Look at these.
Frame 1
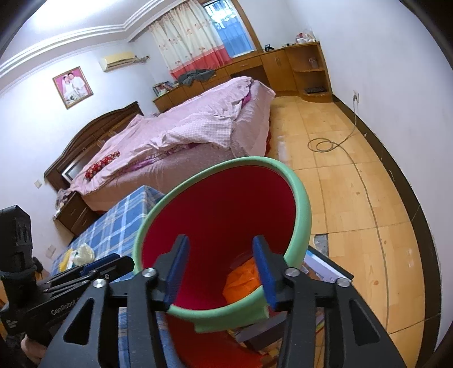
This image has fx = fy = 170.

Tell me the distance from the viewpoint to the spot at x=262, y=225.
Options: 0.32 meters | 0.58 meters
0.32 meters
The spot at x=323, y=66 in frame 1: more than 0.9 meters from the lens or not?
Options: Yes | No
Yes
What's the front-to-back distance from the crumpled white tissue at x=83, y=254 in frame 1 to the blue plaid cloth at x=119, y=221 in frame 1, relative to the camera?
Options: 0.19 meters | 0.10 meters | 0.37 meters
0.10 meters
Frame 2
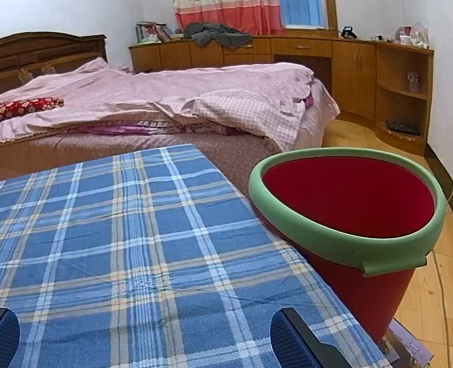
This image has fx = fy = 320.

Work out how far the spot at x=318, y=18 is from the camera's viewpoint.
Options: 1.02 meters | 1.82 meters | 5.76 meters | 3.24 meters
3.24 meters
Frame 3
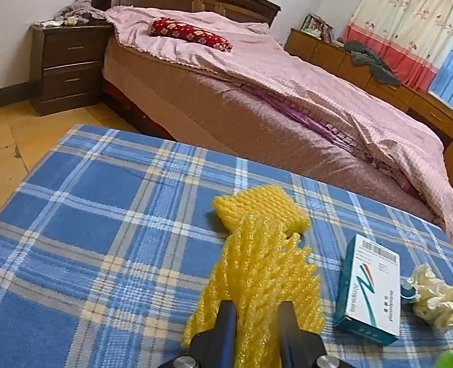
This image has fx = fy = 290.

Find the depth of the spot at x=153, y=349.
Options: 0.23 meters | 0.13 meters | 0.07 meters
0.13 meters
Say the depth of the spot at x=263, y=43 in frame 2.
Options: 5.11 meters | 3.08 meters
3.08 meters
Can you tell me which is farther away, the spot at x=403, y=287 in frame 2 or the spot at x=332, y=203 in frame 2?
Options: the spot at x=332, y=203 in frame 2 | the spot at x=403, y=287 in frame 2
the spot at x=332, y=203 in frame 2
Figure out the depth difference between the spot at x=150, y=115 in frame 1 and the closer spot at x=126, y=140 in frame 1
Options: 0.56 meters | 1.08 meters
1.08 meters
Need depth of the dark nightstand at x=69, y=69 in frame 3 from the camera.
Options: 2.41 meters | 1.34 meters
1.34 meters
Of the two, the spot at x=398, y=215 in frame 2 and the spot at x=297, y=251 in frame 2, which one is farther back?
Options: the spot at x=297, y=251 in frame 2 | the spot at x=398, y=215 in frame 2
the spot at x=398, y=215 in frame 2
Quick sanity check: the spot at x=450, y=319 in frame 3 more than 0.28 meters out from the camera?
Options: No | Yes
No
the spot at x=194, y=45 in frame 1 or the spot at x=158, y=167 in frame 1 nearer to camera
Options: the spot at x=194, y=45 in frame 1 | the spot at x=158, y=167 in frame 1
the spot at x=158, y=167 in frame 1
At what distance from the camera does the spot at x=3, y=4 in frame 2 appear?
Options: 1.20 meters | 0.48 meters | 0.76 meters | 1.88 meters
1.88 meters
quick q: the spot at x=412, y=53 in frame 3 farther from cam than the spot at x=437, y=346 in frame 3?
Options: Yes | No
Yes
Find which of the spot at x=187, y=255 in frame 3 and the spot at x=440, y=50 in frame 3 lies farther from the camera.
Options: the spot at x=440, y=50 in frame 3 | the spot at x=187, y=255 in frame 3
the spot at x=440, y=50 in frame 3
